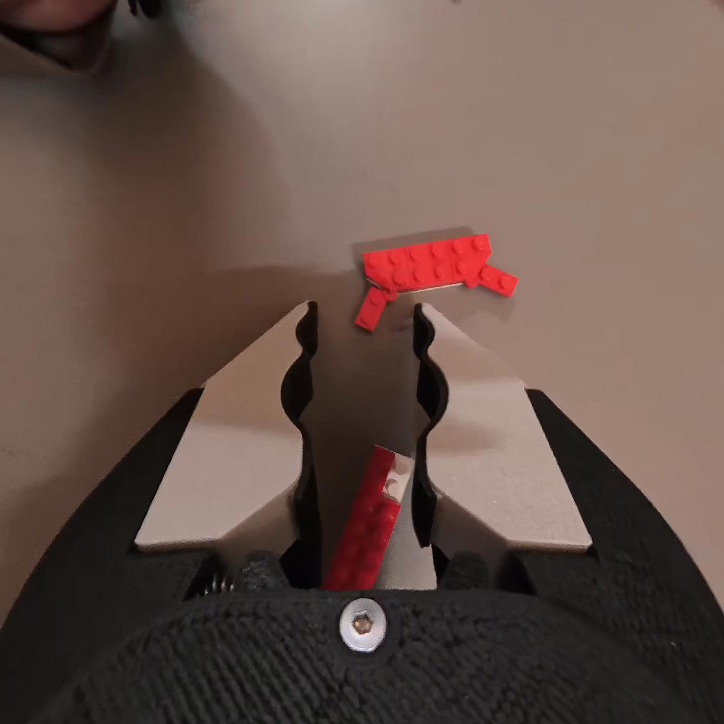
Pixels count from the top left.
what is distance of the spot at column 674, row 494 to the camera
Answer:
The camera is 6.2 inches from the spot at column 674, row 494.
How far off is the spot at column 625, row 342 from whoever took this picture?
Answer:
I'd say 6.3 inches.
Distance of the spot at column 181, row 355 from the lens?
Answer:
Estimated at 6.1 inches.
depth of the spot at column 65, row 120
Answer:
The camera is 6.3 inches from the spot at column 65, row 120.
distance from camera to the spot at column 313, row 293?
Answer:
6.2 inches or so.
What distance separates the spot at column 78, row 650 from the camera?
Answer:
2.1 inches or so.
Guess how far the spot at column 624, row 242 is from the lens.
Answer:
6.4 inches, roughly.
